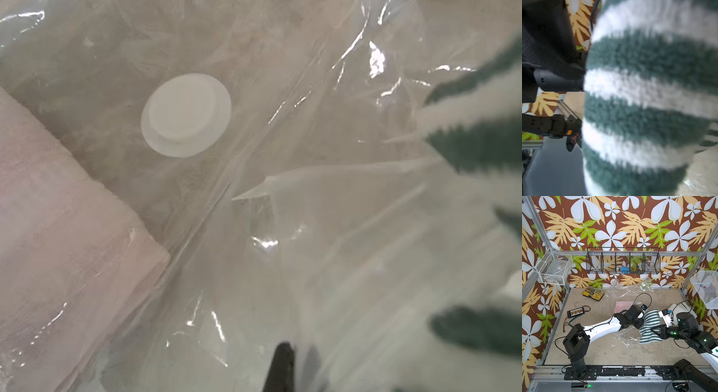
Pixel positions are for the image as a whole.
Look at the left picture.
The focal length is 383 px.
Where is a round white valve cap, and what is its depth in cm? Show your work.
Pixel: (185, 116)
Edges: (153, 148), (220, 81)
Span in pixels = √((220 − 153)² + (148 − 81)²) = 95 px
Real span ≈ 6.4 cm
Distance = focal length × real span / span in pixels = 383 × 6.4 / 95 = 25.8 cm
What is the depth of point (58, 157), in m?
0.23
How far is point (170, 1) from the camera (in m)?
0.29
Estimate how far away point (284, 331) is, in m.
0.23
